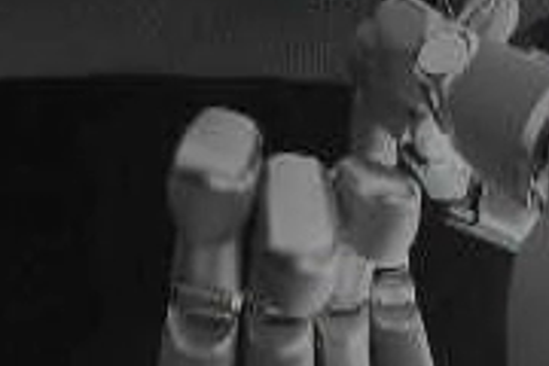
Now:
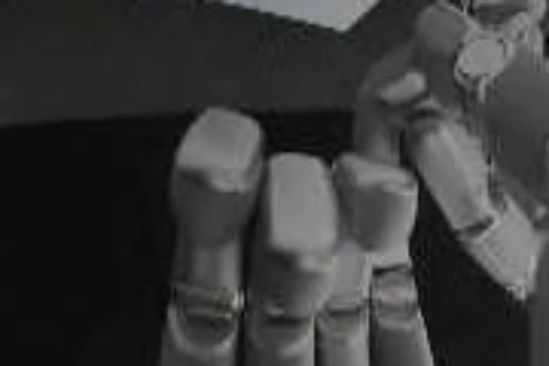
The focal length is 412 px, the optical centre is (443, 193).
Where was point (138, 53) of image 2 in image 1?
[128, 5]
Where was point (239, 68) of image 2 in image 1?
[230, 29]
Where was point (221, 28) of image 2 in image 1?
out of view
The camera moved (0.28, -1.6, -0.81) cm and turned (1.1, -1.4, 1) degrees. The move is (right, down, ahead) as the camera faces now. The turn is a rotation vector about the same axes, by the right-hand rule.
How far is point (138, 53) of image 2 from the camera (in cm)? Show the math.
In image 1: (128, 5)
Lens distortion: too large to triangulate
Depth by eye ≈ 23.1 cm
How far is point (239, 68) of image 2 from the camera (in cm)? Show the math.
In image 1: (230, 29)
Lens distortion: too large to triangulate
Depth by eye ≈ 32.6 cm
